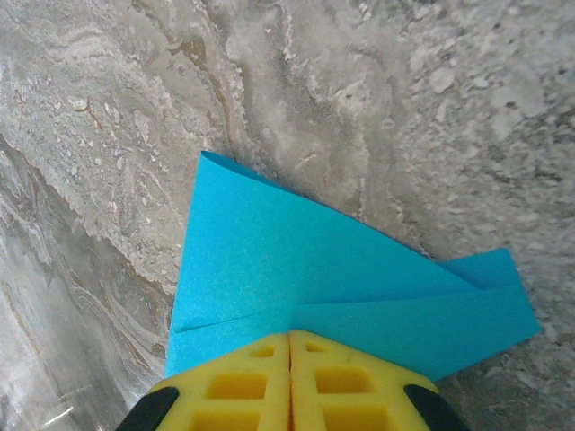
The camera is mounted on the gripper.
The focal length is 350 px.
Measured in 3D, the distance from pixel (41, 101) to pixel (135, 238) is 8.3 cm.
Comparing pixel (283, 224) and pixel (135, 238), the more distant object is pixel (135, 238).
Along the camera's viewing axis, pixel (93, 353) is 17.7 cm out.
The camera is separated from pixel (309, 75) by 7.6 cm.
Pixel (41, 101) is at a depth of 15.5 cm.
The range from the camera to pixel (393, 156) is 6.9 cm.
